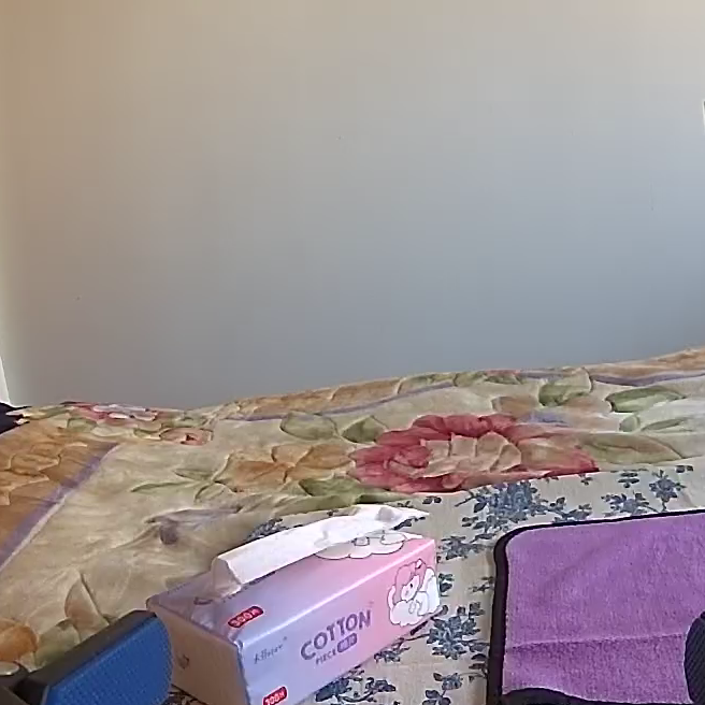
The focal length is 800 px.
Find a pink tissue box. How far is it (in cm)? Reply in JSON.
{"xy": [261, 646], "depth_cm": 39.0}
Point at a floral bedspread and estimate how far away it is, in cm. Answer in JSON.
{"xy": [82, 511], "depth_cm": 75.9}
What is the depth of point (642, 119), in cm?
172.9
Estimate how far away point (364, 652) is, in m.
0.450
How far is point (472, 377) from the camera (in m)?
1.136
